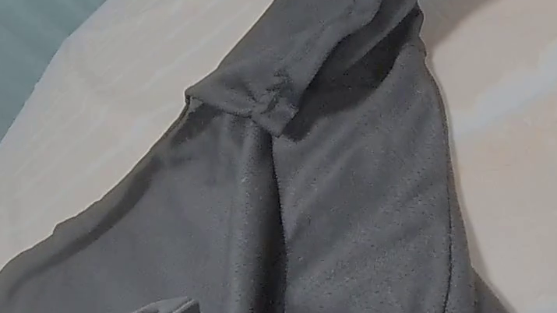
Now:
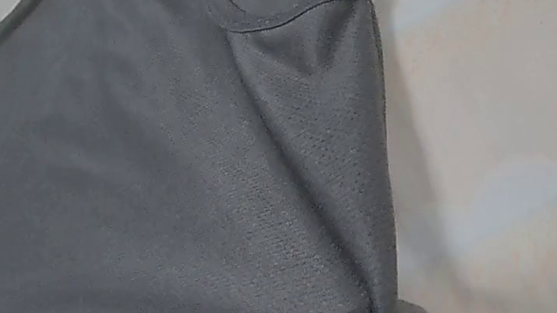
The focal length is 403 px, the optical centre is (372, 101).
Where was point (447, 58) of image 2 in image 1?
out of view
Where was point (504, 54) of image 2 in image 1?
out of view
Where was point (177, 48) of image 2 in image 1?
out of view
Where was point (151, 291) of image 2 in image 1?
out of view
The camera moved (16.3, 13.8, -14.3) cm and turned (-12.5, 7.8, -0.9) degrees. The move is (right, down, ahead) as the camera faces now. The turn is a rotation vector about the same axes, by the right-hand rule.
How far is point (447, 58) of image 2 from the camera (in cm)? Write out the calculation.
Same point in image 1: out of view, so can't triangulate
Depth ≈ 13.4 cm
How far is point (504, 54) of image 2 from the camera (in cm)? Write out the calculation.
Same point in image 1: out of view, so can't triangulate
Depth ≈ 12.6 cm
